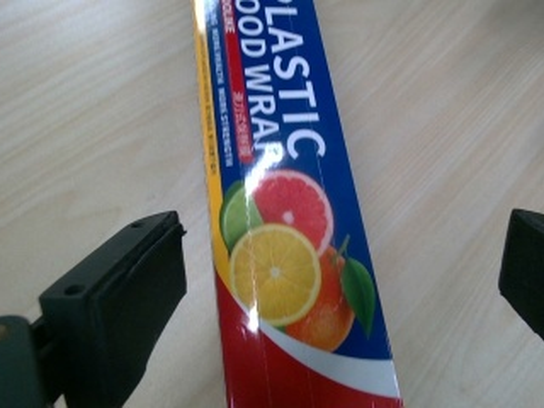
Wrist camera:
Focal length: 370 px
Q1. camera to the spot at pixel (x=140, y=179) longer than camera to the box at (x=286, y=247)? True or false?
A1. True.

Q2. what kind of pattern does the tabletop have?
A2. light wood grain

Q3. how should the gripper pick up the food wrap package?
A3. squeeze its sides gently, don't crush it

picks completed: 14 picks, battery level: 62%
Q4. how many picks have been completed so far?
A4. 14 picks

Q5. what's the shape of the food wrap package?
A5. it's a long, narrow rectangular box.

